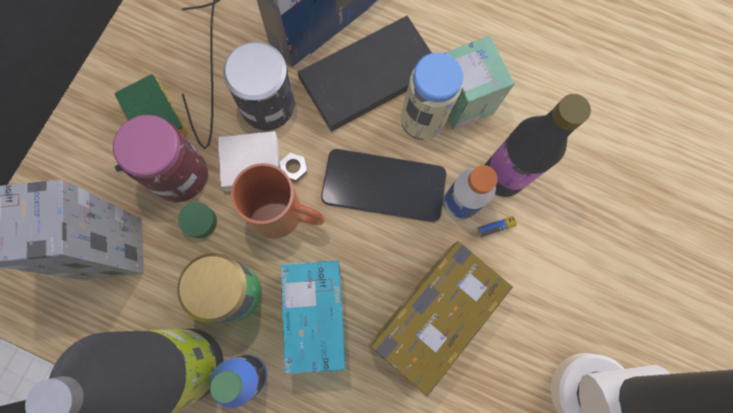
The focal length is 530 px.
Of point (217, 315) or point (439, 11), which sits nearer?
point (217, 315)

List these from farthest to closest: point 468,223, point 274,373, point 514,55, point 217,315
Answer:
point 514,55, point 468,223, point 274,373, point 217,315

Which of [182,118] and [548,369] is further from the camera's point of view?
[182,118]

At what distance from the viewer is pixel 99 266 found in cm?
57.8

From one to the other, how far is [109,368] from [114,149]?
0.884ft

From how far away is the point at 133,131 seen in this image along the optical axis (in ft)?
1.917

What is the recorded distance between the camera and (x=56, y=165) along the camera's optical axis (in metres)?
0.703

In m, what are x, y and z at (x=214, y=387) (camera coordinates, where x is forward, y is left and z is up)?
(0.540, 0.154, -0.183)

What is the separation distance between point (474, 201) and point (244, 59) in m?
0.315

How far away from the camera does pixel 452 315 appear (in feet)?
1.995

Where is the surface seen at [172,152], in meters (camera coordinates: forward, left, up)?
(0.581, 0.212, 0.059)

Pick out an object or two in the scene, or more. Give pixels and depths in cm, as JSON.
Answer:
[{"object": "can", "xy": [259, 85], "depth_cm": 61.8}, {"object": "nut", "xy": [291, 160], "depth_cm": 70.3}, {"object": "bottle", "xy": [537, 145], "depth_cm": 55.4}]

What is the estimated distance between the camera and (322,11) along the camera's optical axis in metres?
0.674

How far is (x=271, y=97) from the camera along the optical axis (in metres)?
0.625

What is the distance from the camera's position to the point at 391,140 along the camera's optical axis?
28.56 inches

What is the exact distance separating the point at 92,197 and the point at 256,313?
0.236 metres

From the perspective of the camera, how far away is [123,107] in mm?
691

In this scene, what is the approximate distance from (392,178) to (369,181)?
3.1 cm
